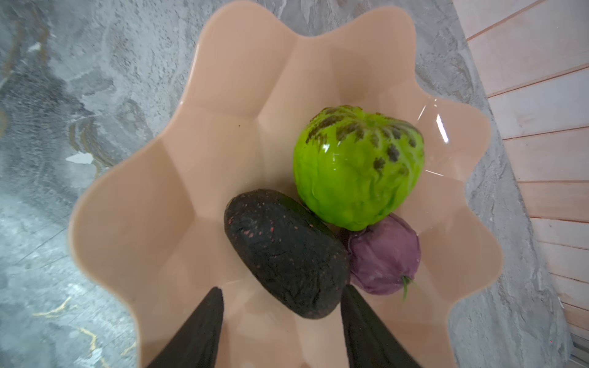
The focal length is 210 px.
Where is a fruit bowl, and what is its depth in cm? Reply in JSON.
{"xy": [150, 244], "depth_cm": 9.6}
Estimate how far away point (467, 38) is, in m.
0.262
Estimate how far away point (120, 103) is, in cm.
13.3
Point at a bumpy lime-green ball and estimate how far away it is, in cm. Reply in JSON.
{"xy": [359, 151], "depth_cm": 10.2}
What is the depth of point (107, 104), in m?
0.130
